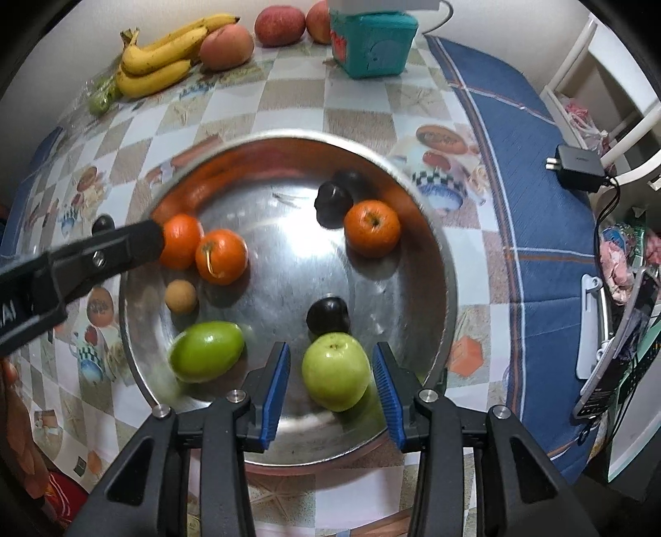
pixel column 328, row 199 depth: 169 mm
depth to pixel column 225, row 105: 210 mm
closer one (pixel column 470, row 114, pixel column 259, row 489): pixel column 259, row 489
